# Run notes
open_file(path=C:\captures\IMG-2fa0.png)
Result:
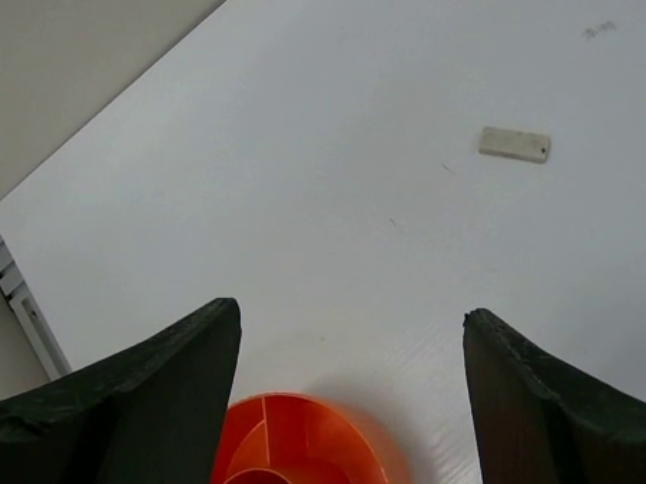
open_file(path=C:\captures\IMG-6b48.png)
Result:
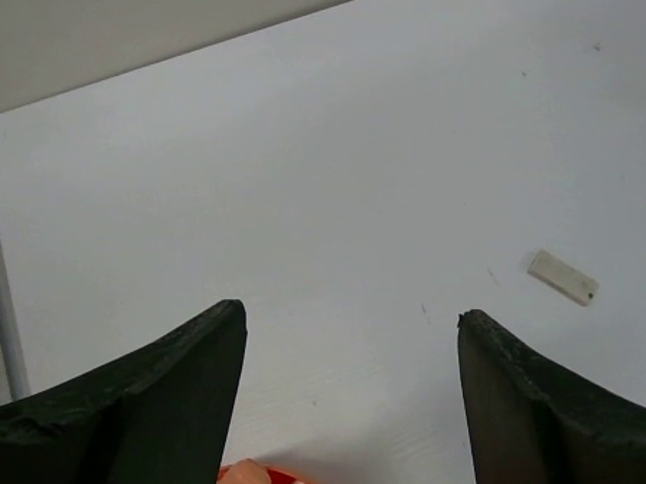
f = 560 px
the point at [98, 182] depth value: 20.1 inches
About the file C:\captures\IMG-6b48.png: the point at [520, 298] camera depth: 17.4 inches
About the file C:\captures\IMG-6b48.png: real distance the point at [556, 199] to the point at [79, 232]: 16.1 inches
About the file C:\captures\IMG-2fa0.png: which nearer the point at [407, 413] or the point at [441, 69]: The point at [407, 413]
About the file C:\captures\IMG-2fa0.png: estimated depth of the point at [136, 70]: 24.0 inches
